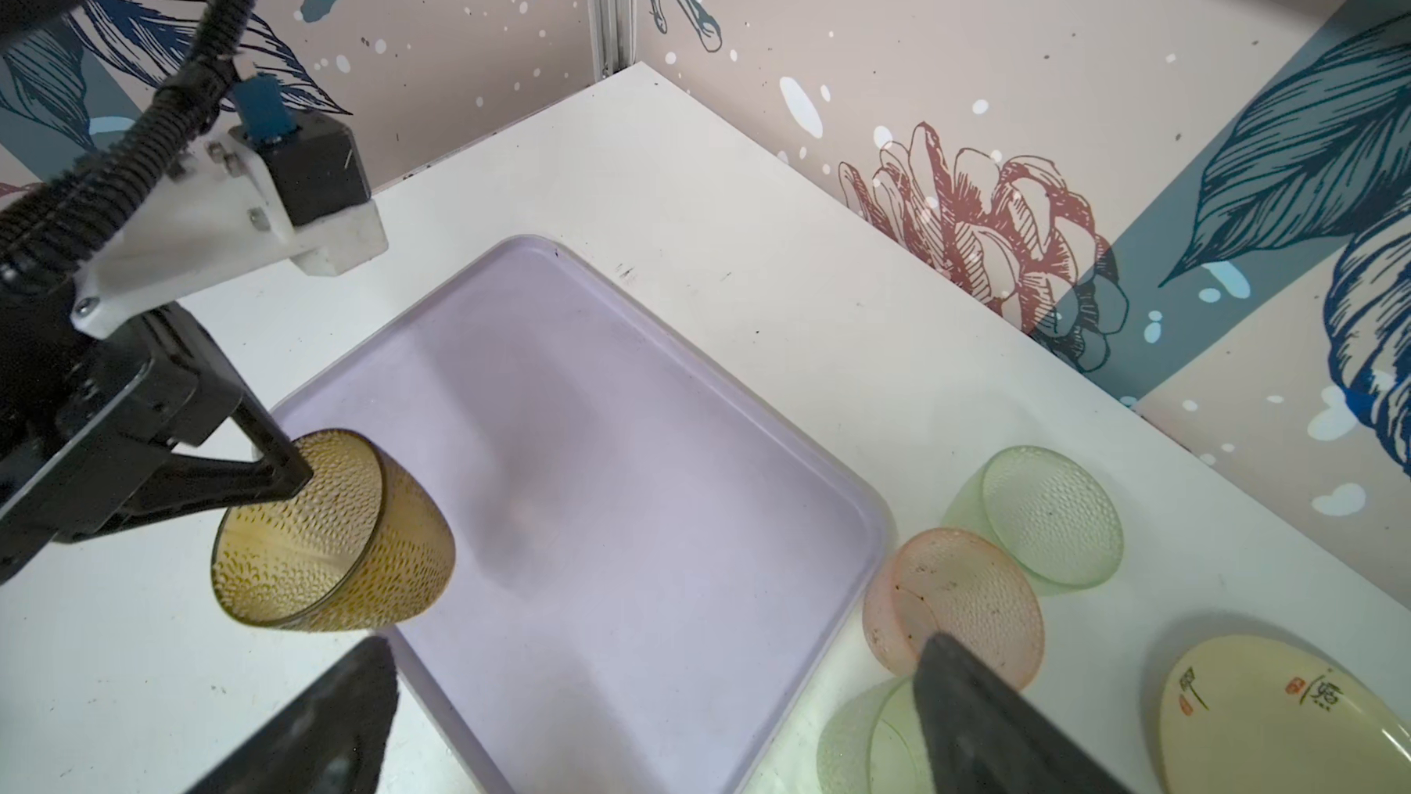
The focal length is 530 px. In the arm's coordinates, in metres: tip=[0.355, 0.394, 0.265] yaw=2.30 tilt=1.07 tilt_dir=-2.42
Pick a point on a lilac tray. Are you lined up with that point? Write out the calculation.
Lilac tray: pixel (673, 544)
Where the gripper would land if lowered straight down: (652, 717)
Error right in the picture ~ 0.014 m
Error up in the picture ~ 0.089 m
Picture right, in the arm's axes = (cos(yaw), sin(yaw)) = (cos(2.30), sin(2.30)) = (-0.666, 0.746)
Picture up, in the arm's axes = (-sin(yaw), cos(yaw)) = (-0.746, -0.666)
Move = error right * picture right + error up * picture up = 0.014 * (-0.666, 0.746) + 0.089 * (-0.746, -0.666) = (-0.076, -0.049) m
Goal = tip + move = (0.355, 0.394) + (-0.076, -0.049) = (0.279, 0.345) m
Length of the move = sqrt((-0.076)**2 + (-0.049)**2) = 0.090 m
Lined up (within 0.02 m)? 0.090 >= 0.02, so no
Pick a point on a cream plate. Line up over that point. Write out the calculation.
Cream plate: pixel (1283, 746)
Where the gripper would land if lowered straight down: (652, 717)
Error right in the picture ~ 0.353 m
Error up in the picture ~ -0.018 m
Picture right, in the arm's axes = (cos(yaw), sin(yaw)) = (cos(2.30), sin(2.30)) = (-0.666, 0.746)
Picture up, in the arm's axes = (-sin(yaw), cos(yaw)) = (-0.746, -0.666)
Move = error right * picture right + error up * picture up = 0.353 * (-0.666, 0.746) + (-0.018) * (-0.746, -0.666) = (-0.222, 0.275) m
Goal = tip + move = (0.355, 0.394) + (-0.222, 0.275) = (0.133, 0.669) m
Length of the move = sqrt((-0.222)**2 + 0.275**2) = 0.353 m
Lined up before the move (within 0.02 m)? 0.353 >= 0.02, so no
